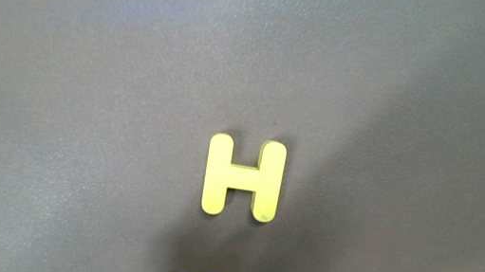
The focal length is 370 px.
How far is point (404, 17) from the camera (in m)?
0.137
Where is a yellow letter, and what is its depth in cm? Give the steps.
Location: (223, 174)
Opposite edges: (206, 172), (280, 183)
Size in the image = √((280 - 206)² + (183 - 172)²) = 75 px
Actual size ≈ 2.9 cm
Distance from the camera = focal length × actual size / size in the image = 370 × 2.9 / 75 = 14.3 cm
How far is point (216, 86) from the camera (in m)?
0.145
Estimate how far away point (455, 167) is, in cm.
14.7
